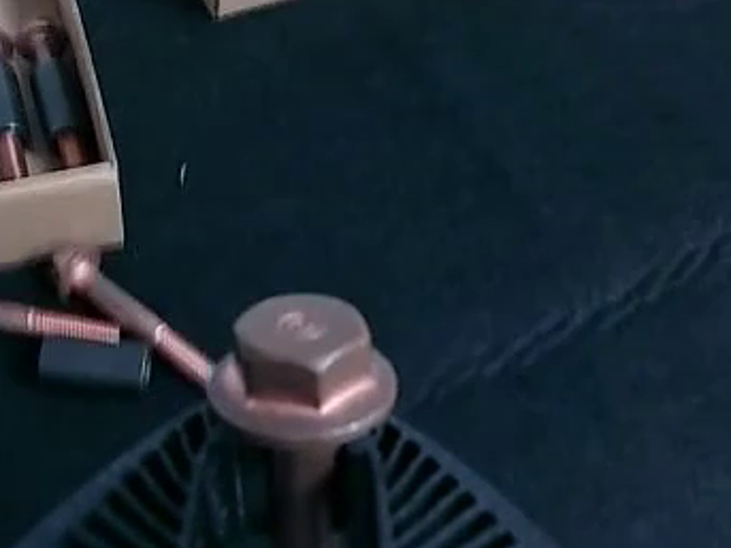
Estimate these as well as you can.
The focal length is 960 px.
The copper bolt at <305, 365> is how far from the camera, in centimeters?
11.1 centimeters.
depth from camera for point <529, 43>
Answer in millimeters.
437 millimeters.
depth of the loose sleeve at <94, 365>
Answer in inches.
12.2 inches.
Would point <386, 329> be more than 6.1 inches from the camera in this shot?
Yes.
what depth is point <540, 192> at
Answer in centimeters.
38.9 centimeters.
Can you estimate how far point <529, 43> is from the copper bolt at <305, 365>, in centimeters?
35.6 centimeters.
